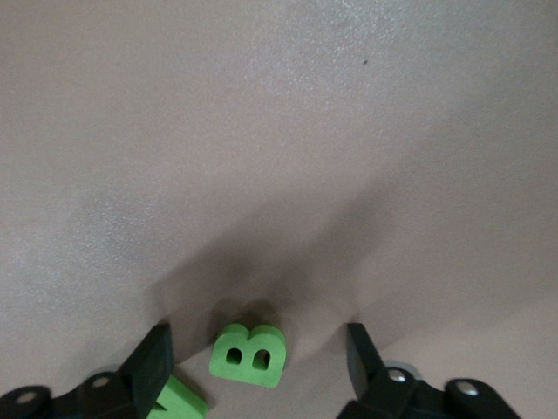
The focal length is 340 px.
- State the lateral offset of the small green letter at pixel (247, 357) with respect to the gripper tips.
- 0.4 cm left
